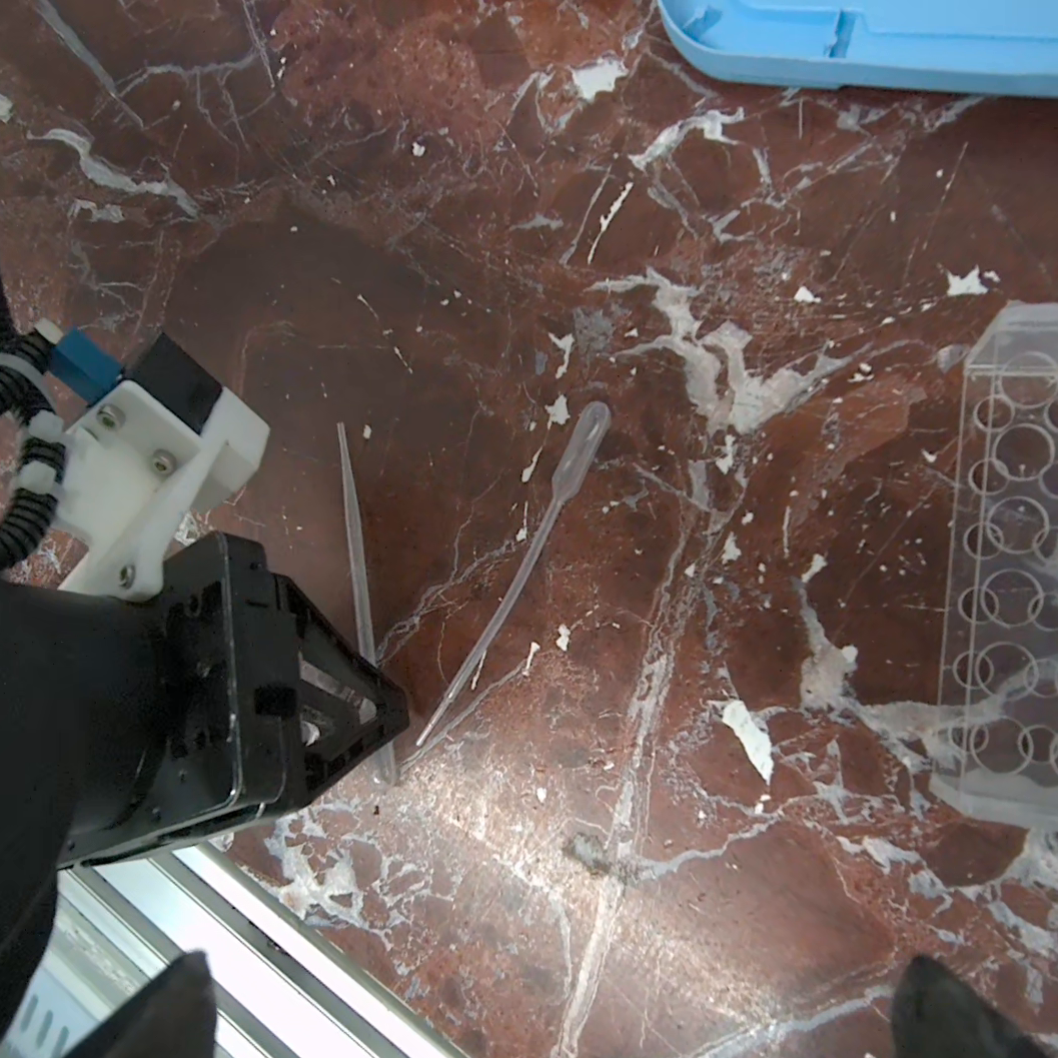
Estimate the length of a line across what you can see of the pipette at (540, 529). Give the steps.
Real size ~ 12.0 cm
Opposite edges: (455, 699), (603, 404)
Size in pixels = sqrt((603 - 455)**2 + (699 - 404)**2) = 330 px
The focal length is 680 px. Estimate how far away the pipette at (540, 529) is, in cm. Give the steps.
Depth = focal length * real size / size in pixels = 680 * 12.0 / 330 = 24.7 cm
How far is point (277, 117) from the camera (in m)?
0.309
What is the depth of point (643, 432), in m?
0.252
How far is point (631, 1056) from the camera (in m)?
0.238
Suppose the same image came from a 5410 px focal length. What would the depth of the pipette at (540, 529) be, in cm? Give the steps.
Depth = focal length * real size / size in pixels = 5410 * 12.0 / 330 = 196.7 cm
